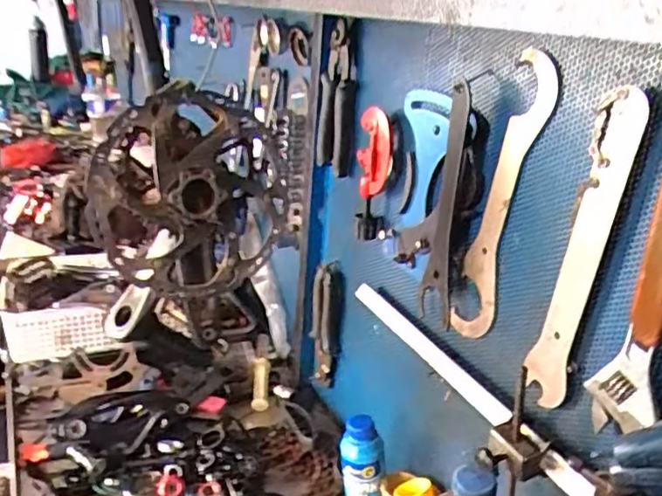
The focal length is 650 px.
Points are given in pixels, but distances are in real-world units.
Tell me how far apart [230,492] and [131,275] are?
0.343 meters

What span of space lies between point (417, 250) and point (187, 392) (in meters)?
0.468

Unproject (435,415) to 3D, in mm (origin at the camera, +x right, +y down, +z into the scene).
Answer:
(113, 181, 706)

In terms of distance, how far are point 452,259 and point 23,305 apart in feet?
2.362

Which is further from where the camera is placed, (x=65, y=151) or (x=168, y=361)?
(x=65, y=151)

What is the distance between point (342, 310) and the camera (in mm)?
869

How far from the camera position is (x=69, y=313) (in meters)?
0.960

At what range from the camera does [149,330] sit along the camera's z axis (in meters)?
0.726

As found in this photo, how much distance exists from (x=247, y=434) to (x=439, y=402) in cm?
35.3

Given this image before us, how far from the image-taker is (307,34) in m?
0.871

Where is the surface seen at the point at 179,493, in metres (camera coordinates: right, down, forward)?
(-0.188, 0.305, 0.806)

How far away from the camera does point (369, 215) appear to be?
74.1 centimetres

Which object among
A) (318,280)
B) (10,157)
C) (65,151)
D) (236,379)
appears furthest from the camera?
(65,151)

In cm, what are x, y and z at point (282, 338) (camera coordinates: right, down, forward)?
(-7.9, 14.7, 105.5)

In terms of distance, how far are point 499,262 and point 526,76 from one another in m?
0.165

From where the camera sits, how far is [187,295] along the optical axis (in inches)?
25.60

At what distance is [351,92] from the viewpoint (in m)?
0.773

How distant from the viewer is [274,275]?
3.571 feet

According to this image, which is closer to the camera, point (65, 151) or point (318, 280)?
point (318, 280)

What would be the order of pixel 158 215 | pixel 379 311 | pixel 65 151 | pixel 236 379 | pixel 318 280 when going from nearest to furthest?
1. pixel 158 215
2. pixel 379 311
3. pixel 318 280
4. pixel 236 379
5. pixel 65 151

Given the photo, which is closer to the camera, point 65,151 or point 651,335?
point 651,335

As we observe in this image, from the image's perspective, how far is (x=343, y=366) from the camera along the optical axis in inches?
35.94

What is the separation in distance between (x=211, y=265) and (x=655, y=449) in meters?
0.454
